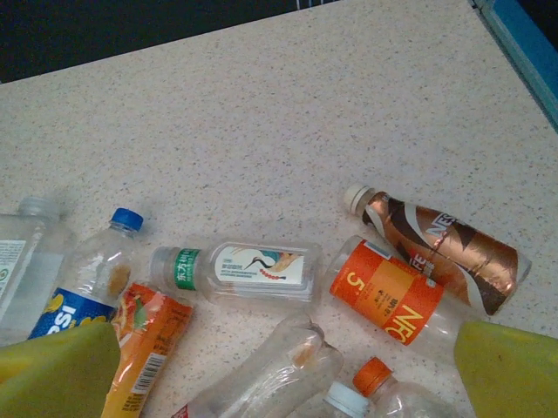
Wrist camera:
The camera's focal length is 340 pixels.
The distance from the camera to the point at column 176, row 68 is 50.7 centimeters.
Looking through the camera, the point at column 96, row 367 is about 8.3 centimeters away.
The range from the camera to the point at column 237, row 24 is 52.9 centimeters.
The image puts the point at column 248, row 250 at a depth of 29.9 centimeters.
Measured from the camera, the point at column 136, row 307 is 29.0 centimeters away.
